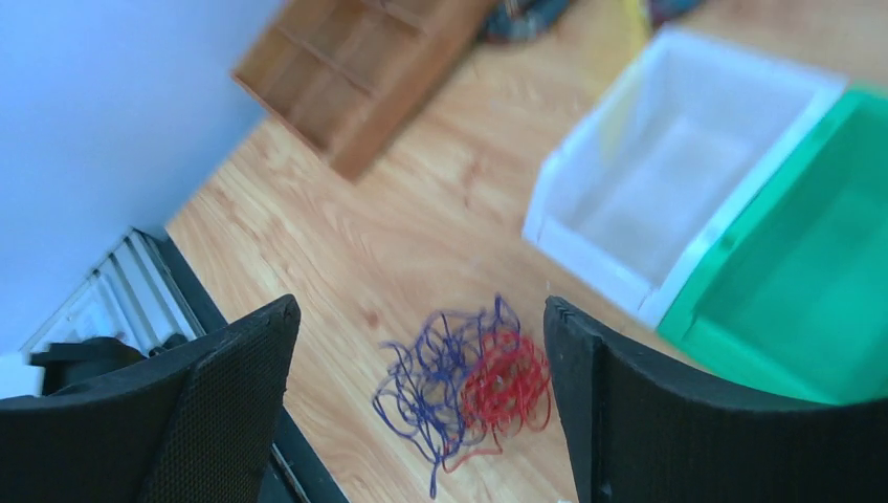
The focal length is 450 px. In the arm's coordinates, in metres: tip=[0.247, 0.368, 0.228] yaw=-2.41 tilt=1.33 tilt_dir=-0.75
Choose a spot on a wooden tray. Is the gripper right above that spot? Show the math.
Wooden tray: pixel (350, 58)
Going straight down, the gripper lands at: (534, 392)
Gap right in the image ≈ -0.168 m
Gap up in the image ≈ 0.364 m
Image right, in the arm's axes = (cos(yaw), sin(yaw)) = (cos(-2.41), sin(-2.41)) = (-0.744, -0.668)
Image up, in the arm's axes = (-sin(yaw), cos(yaw)) = (0.668, -0.744)
Move = gap right · image right + gap up · image up = -0.168 · (-0.744, -0.668) + 0.364 · (0.668, -0.744) = (0.368, -0.159) m
Goal = tip + move = (0.247, 0.368) + (0.368, -0.159) = (0.615, 0.209) m
Length of the move = √(0.368² + (-0.159)²) = 0.401 m
Lined up (within 0.02 m)? 0.401 ≥ 0.02, so no
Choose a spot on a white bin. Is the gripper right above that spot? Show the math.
White bin: pixel (661, 165)
Going straight down, the gripper lands at: (534, 392)
Gap right in the image ≈ 0.118 m
Gap up in the image ≈ 0.178 m
Image right, in the arm's axes = (cos(yaw), sin(yaw)) = (cos(-2.41), sin(-2.41)) = (-0.744, -0.668)
Image up, in the arm's axes = (-sin(yaw), cos(yaw)) = (0.668, -0.744)
Move = gap right · image right + gap up · image up = 0.118 · (-0.744, -0.668) + 0.178 · (0.668, -0.744) = (0.031, -0.211) m
Goal = tip + move = (0.247, 0.368) + (0.031, -0.211) = (0.278, 0.157) m
Length of the move = √(0.031² + (-0.211)²) = 0.213 m
Lined up (within 0.02 m)? 0.213 ≥ 0.02, so no
